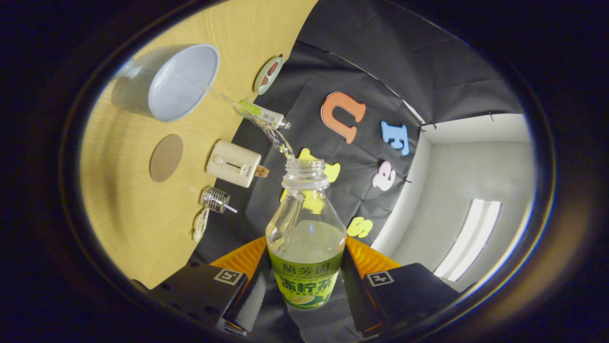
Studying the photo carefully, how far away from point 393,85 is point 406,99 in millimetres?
207

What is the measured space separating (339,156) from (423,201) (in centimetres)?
132.9

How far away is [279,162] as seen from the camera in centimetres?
79.7

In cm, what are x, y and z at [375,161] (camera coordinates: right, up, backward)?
(49.1, 11.1, -106.0)

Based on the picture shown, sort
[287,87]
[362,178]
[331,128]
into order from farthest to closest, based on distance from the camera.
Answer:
[362,178]
[331,128]
[287,87]

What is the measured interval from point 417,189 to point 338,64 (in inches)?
63.17

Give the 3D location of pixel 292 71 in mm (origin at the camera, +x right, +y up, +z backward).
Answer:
(-93, 669, -668)

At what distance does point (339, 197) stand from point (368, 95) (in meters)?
0.86

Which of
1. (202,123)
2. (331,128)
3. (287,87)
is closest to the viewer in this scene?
(202,123)

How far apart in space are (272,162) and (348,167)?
49.4 centimetres

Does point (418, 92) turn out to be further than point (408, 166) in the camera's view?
No

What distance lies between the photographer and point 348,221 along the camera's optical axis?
1.08 metres

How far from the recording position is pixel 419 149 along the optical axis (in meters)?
1.31

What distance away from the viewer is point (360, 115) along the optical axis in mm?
913

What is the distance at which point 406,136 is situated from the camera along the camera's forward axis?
1135mm

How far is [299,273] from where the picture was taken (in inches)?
3.52

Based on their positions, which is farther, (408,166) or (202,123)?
(408,166)

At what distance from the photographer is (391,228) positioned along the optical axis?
1.35 m

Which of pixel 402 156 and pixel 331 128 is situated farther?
pixel 402 156

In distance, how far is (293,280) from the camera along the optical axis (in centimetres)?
9.3

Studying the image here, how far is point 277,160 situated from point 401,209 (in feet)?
4.46

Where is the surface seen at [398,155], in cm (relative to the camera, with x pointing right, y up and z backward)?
(77.7, 19.5, -115.1)

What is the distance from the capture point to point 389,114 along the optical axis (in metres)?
1.00
